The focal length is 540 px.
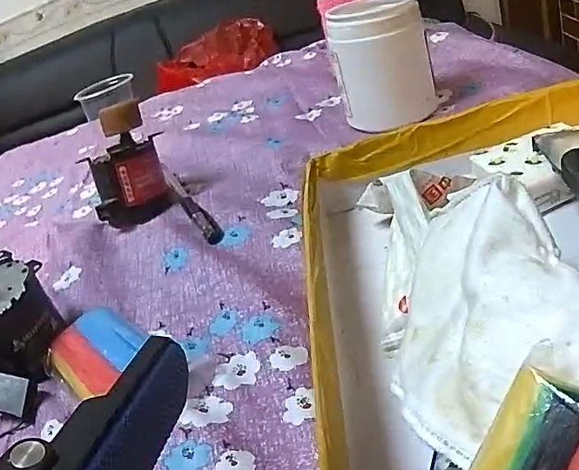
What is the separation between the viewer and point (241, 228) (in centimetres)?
37.4

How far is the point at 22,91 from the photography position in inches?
60.83

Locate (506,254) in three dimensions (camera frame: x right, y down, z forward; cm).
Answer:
(7.2, 0.7, 16.9)

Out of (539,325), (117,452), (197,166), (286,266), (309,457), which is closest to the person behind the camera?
(117,452)

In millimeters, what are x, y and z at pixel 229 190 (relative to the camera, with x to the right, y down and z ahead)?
(-49, -35, 428)

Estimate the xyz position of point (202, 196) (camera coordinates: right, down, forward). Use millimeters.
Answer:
(-71, -30, 430)

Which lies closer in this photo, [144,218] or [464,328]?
[464,328]

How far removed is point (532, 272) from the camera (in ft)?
0.518

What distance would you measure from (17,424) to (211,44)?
1.257 m

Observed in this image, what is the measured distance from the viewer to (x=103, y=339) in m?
0.277

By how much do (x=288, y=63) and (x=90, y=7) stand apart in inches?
50.88

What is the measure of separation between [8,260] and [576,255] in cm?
33.3

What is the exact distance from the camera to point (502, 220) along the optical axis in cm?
17.7

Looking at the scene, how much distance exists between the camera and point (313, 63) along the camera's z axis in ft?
2.211

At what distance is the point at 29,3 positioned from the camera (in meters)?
1.611

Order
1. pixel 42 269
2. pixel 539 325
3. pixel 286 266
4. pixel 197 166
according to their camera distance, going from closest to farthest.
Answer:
1. pixel 539 325
2. pixel 286 266
3. pixel 42 269
4. pixel 197 166

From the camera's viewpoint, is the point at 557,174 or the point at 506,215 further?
the point at 557,174

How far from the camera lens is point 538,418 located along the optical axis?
0.383 ft

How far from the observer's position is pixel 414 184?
10.58 inches

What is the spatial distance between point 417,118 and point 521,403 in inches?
14.05

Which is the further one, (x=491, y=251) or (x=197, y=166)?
(x=197, y=166)

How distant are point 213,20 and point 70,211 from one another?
46.67 inches

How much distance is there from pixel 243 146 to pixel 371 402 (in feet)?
1.074
